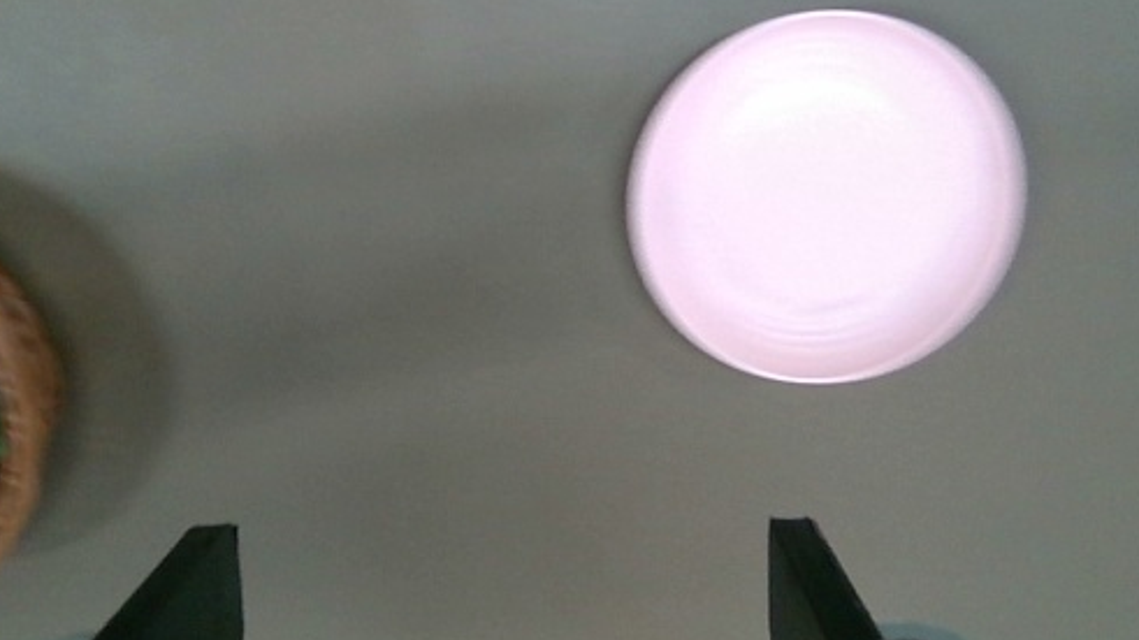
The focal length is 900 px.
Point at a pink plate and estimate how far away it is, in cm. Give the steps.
Location: (824, 202)
Edges: (629, 197), (1024, 197)
Span in pixels = 1024 - 629 = 395 px
Physical span ~ 20.5 cm
Distance = focal length * physical span / span in pixels = 900 * 20.5 / 395 = 46.7 cm
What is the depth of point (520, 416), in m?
0.522
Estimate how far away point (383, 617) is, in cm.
55.4
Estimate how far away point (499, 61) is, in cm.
47.9
